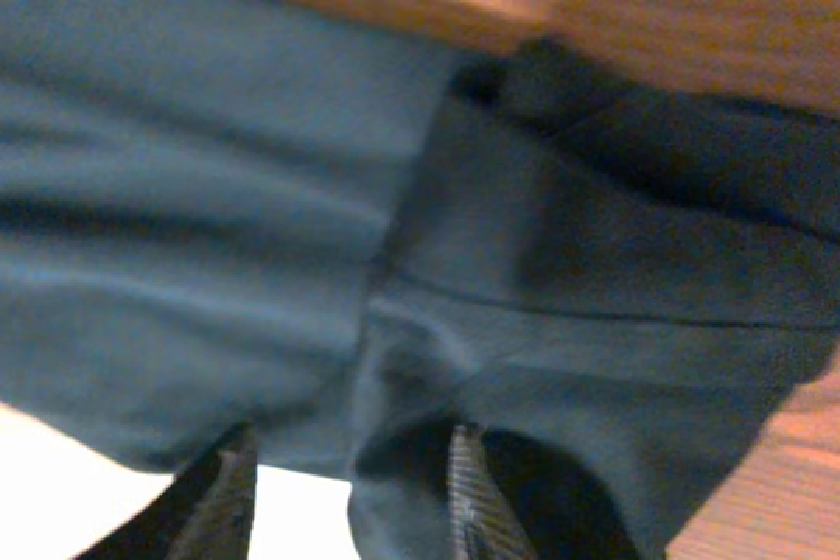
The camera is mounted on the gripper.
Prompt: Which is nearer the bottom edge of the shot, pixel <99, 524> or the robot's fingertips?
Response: pixel <99, 524>

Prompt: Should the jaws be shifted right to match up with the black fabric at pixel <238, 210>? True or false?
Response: false

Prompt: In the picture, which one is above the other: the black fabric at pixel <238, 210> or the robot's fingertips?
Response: the black fabric at pixel <238, 210>

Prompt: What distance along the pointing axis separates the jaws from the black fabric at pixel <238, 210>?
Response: 9.4 centimeters

